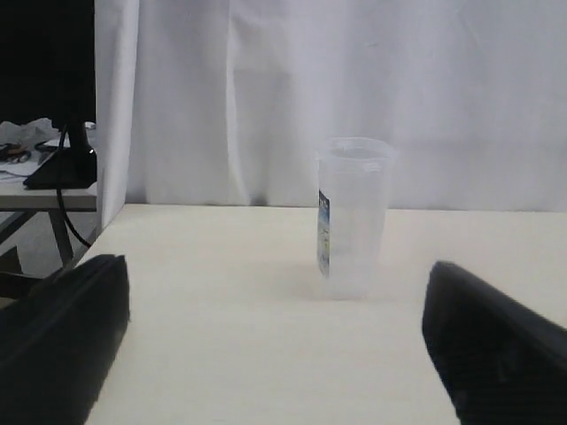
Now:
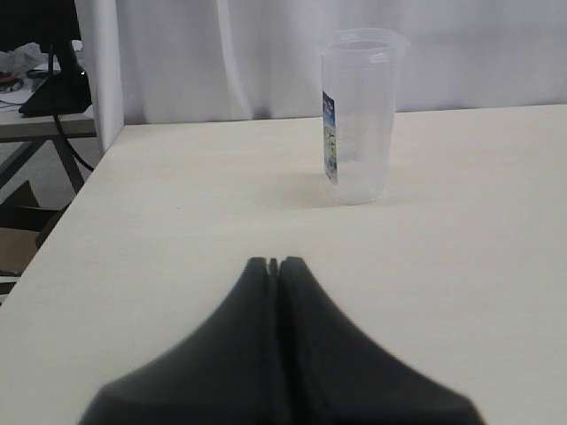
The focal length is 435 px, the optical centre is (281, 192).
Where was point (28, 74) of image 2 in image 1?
[37, 147]
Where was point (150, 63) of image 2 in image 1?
[157, 148]
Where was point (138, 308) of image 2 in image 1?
[121, 400]
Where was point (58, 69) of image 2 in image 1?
[67, 146]
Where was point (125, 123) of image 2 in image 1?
[126, 201]
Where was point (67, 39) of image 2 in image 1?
[81, 121]
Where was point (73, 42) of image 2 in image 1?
[87, 124]
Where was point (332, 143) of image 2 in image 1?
[326, 239]
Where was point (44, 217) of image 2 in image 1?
[26, 285]
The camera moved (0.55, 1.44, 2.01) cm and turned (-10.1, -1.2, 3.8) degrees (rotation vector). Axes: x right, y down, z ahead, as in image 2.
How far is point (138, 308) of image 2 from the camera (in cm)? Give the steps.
Match in image 1: (121, 400)
Lens distortion: small
With the camera's turn undone = (121, 400) rotated by (10.1, 1.2, -3.8) degrees = (152, 320)
Parallax in x = 152 - 138 = 14 px
Pixels from centre = 152 - 281 = -129 px
Depth = (focal length * move right - pixels from centre * move ahead) / parallax = (435 * 0.55 - (-129) * 2.01) / 14 = (239.25 - (-259.29)) / 14 = 498.54 / 14 = 35.6 cm
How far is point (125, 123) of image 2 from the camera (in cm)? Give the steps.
Match in image 1: (126, 201)
Lens distortion: small
With the camera's turn undone = (126, 201) rotated by (10.1, 1.2, -3.8) degrees = (133, 134)
Parallax in y = 134 - 123 = 11 px
Pixels from centre = 134 - 192 = -58 px
Depth = (focal length * move down - pixels from centre * move ahead) / parallax = (435 * 1.44 - (-58) * 2.01) / 11 = (626.4 - (-116.58)) / 11 = 742.98 / 11 = 67.5 cm
